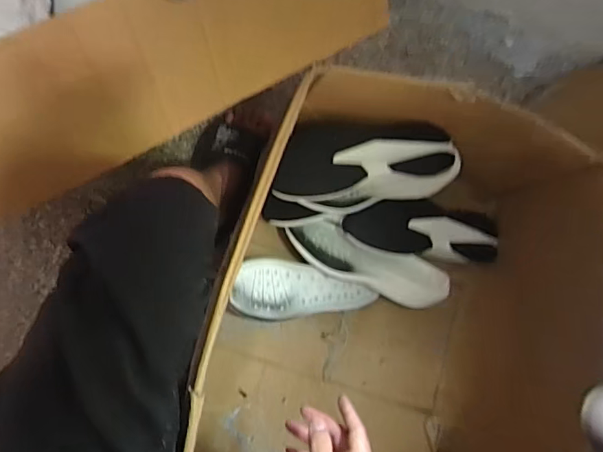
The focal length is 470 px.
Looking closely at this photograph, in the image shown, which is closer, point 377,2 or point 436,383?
point 377,2

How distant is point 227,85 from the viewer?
1.931 feet

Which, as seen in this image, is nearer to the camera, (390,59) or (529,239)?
(529,239)

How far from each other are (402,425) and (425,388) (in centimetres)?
8.5

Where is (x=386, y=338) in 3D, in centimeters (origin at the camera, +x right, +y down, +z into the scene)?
(15.8, 22.0, 96.4)

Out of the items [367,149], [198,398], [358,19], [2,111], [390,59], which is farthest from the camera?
[390,59]

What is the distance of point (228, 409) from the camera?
86.2cm

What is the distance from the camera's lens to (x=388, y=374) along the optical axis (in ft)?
3.158

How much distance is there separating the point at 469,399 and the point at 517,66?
2.541 feet

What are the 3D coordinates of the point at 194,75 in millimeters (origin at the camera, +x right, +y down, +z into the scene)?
(-128, -178, 556)

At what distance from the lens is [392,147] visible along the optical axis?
816mm

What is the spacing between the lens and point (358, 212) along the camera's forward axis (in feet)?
2.936

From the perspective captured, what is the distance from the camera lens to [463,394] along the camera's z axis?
91.6 cm

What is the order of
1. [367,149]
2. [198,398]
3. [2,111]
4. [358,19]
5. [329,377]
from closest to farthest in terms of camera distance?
1. [2,111]
2. [198,398]
3. [358,19]
4. [367,149]
5. [329,377]

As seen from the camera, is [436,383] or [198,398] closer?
[198,398]

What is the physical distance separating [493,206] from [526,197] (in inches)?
4.76

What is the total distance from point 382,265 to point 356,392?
0.254 m

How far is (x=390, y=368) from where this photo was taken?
96.3 centimetres

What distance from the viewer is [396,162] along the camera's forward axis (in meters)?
0.827

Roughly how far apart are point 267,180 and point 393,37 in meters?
0.617

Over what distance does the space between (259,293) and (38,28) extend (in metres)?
0.573

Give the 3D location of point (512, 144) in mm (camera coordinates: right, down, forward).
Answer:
(351, -137, 910)

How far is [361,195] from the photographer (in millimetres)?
860
